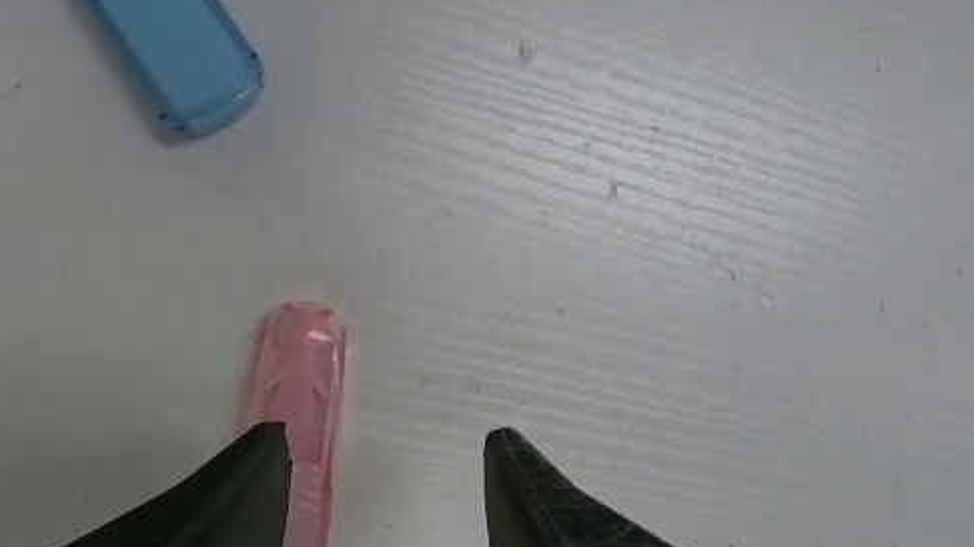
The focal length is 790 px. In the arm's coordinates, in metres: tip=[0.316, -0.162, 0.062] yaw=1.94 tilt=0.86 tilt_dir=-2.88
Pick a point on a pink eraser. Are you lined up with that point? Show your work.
Pink eraser: pixel (299, 363)
Where the gripper would land if lowered vertically: (367, 412)
Gap right in the image: about -0.016 m
Gap up in the image: about 0.013 m
Image right, in the arm's axes = (cos(yaw), sin(yaw)) = (cos(1.94), sin(1.94)) = (-0.361, 0.933)
Image up, in the arm's axes = (-sin(yaw), cos(yaw)) = (-0.933, -0.361)
Move = gap right * image right + gap up * image up = -0.016 * (-0.361, 0.933) + 0.013 * (-0.933, -0.361) = (-0.006, -0.020) m
Target = tip + move = (0.316, -0.162) + (-0.006, -0.020) = (0.310, -0.182) m
Length of the move = sqrt((-0.006)^2 + (-0.020)^2) = 0.021 m
Lined up (within 0.02 m)? 0.021 >= 0.02, so no
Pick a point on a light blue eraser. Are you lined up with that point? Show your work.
Light blue eraser: pixel (175, 33)
Where the gripper would land if lowered vertically: (367, 412)
Gap right in the image: about -0.043 m
Gap up in the image: about 0.088 m
Image right, in the arm's axes = (cos(yaw), sin(yaw)) = (cos(1.94), sin(1.94)) = (-0.361, 0.933)
Image up, in the arm's axes = (-sin(yaw), cos(yaw)) = (-0.933, -0.361)
Move = gap right * image right + gap up * image up = -0.043 * (-0.361, 0.933) + 0.088 * (-0.933, -0.361) = (-0.067, -0.072) m
Target = tip + move = (0.316, -0.162) + (-0.067, -0.072) = (0.249, -0.234) m
Length of the move = sqrt((-0.067)^2 + (-0.072)^2) = 0.098 m
Lined up (within 0.02 m)? 0.098 >= 0.02, so no
